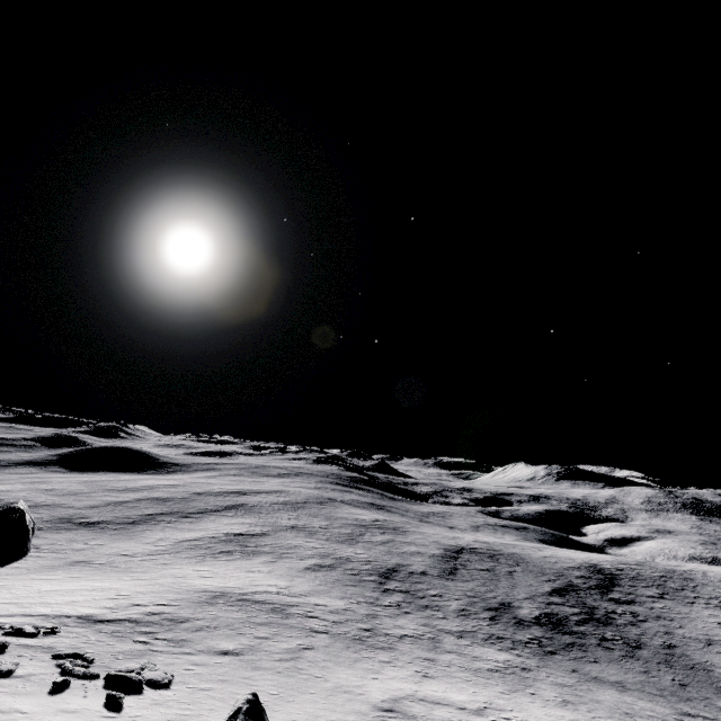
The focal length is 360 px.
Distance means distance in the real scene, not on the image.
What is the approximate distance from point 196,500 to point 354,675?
6801cm

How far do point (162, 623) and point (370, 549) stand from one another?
33.0 metres

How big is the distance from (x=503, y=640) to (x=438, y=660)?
9374 mm

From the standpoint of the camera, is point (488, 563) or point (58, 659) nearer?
point (58, 659)

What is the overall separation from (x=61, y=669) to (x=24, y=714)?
12.2ft

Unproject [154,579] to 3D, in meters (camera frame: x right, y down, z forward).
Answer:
(-16.66, 17.76, 29.22)

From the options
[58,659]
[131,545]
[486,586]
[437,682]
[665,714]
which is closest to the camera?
[58,659]

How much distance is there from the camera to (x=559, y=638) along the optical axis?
98.2 feet

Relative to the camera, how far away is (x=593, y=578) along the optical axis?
46062mm

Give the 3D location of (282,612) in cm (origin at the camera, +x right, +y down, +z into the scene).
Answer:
(-531, 1707, 2444)

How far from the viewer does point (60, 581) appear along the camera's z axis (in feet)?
88.0

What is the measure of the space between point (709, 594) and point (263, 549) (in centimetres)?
5500

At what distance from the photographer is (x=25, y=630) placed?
15750 millimetres

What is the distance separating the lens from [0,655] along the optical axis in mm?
13359

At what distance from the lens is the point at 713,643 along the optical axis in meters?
32.1

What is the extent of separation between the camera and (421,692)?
1730 centimetres

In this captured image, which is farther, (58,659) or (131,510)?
(131,510)

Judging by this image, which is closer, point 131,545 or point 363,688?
point 363,688

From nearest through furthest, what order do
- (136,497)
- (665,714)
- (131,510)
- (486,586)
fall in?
(665,714)
(486,586)
(131,510)
(136,497)

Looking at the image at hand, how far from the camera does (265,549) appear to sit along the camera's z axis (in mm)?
44812

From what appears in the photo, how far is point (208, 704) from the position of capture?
1241cm

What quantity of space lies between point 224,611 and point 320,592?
10.5m

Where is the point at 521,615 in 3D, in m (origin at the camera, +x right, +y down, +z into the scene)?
(14.82, 23.56, 33.28)
